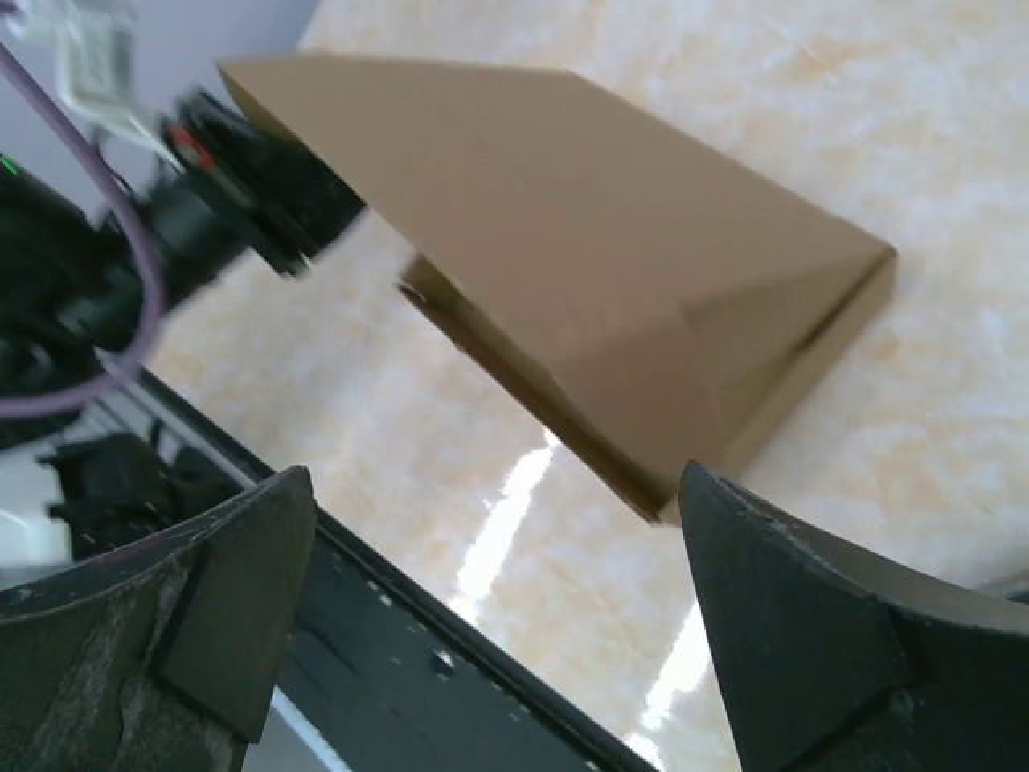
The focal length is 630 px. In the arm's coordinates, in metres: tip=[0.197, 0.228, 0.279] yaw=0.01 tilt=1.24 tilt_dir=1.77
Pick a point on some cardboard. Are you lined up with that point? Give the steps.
Cardboard: pixel (655, 296)
Going straight down, the gripper lands at: (712, 550)
Error right in the image ≈ 0.025 m (as if seen from straight overhead; perspective puts the point's pixel left of the landing spot)
Error up in the image ≈ 0.070 m
Image right, in the arm's axes = (cos(yaw), sin(yaw)) = (cos(0.01), sin(0.01)) = (1.000, 0.010)
Image up, in the arm's axes = (-sin(yaw), cos(yaw)) = (-0.010, 1.000)
Move = error right × image right + error up × image up = 0.025 × (1.000, 0.010) + 0.070 × (-0.010, 1.000) = (0.024, 0.070) m
Target = tip + move = (0.197, 0.228) + (0.024, 0.070) = (0.221, 0.298) m
Distance to move = √(0.024² + 0.070²) = 0.074 m
Lined up (within 0.02 m)? 0.074 ≥ 0.02, so no
